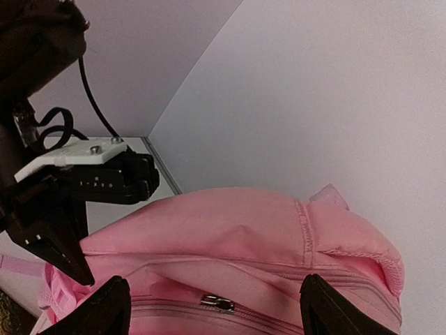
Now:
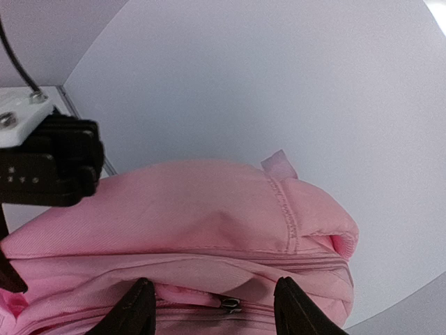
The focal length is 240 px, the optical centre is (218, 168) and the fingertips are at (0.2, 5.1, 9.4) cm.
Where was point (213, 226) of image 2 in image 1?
[235, 237]
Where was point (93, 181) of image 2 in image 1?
[147, 189]
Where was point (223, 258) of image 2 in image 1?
[238, 265]
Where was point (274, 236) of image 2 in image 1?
[291, 250]
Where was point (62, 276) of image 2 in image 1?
[118, 269]
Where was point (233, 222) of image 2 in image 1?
[253, 235]
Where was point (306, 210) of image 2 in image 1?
[327, 229]
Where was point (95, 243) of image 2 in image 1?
[145, 244]
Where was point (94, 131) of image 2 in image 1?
[149, 160]
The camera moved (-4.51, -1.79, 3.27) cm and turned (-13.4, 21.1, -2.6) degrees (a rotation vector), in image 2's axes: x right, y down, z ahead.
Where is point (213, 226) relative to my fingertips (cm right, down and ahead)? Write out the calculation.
Same point in image 1: (235, 237)
Lens distortion: small
Corrected for the turn = (235, 237) rotated by (13.4, -21.1, 2.6) degrees = (143, 179)
Disparity in x = 143 - 213 = -70 px
Pixels from centre = 143 - 218 = -75 px
Depth = (focal length * move right - pixels from centre * move ahead) / disparity = (240 * (-4.51) - (-75) * 3.27) / (-70) = (-1082.4 - (-245.25)) / (-70) = -837.15 / (-70) = 12.0 cm
Right of the camera = (x - centre x) * depth / focal length = (213 - 218) * 12.0 / 240 = -0.2 cm
Down from the camera = (y - centre y) * depth / focal length = (226 - 168) * 12.0 / 240 = 2.9 cm
Offset = (right, down, depth) - fingertips = (-0.2, 2.9, 12.0) - (0.2, 5.1, 9.4) = (-0.4, -2.2, 2.6) cm
Between the fingers? no
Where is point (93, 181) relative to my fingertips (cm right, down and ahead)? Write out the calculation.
Same point in image 1: (147, 189)
Lens distortion: too large to triangulate
Depth: about 7.7 cm
Right of the camera: about -4.4 cm
Down from the camera: about 0.5 cm
Offset = (right, down, depth) - fingertips = (-4.4, 0.5, 7.7) - (0.2, 5.1, 9.4) = (-4.6, -4.6, -1.7) cm
Between the fingers? no
